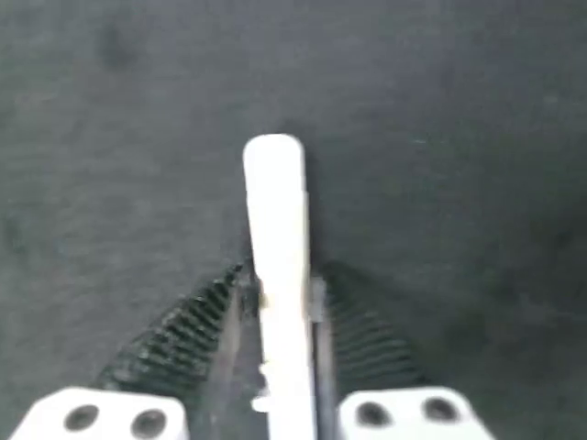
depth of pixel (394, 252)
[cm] 11.1
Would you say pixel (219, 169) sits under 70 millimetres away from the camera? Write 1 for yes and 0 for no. 0
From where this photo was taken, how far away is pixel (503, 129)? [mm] 100
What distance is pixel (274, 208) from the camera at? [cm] 10.6
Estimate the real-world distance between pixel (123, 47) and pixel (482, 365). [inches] 5.1
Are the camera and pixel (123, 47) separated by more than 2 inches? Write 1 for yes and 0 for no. 1
